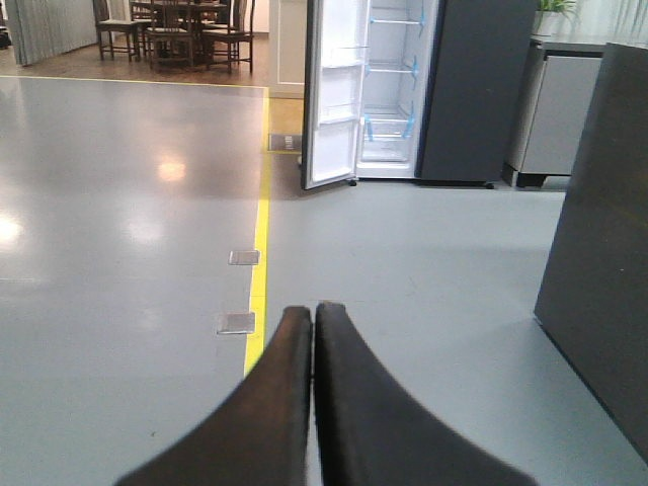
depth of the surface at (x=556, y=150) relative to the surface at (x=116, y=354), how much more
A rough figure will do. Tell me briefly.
By about 1.4 metres.
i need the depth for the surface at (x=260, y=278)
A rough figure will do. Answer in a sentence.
It's 1.9 metres away.
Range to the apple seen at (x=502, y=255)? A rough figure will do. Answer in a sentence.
I can't answer that: there isn't an apple in the photo.
